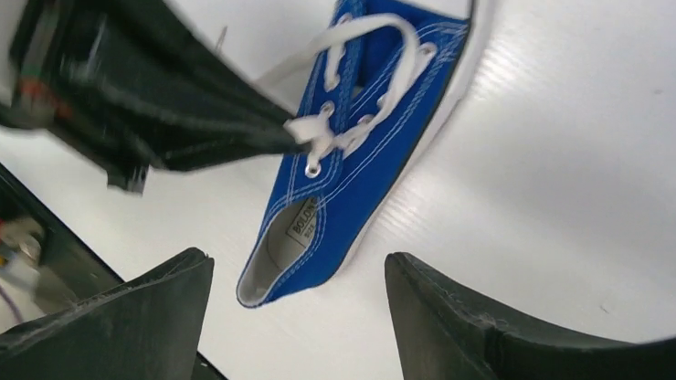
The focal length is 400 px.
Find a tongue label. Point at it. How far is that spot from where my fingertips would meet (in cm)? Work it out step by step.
Where the fingertips would meet: pixel (296, 257), depth ≈ 14.9 cm
Tongue label: pixel (301, 228), depth ≈ 24.8 cm
Forward = object depth - fingertip depth = 24.8 - 14.9 = 9.9 cm
Right of the fingertips ≈ 0.2 cm
Down from the fingertips ≈ -0.5 cm
Total distance = √(forward² + right² + down²) = √(9.9² + 0.2² + (-0.5)²) = 9.9 cm
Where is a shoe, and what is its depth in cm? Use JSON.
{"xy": [396, 64], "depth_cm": 21.6}
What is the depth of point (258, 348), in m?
0.36
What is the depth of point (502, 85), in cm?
23.3
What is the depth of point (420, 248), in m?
0.28
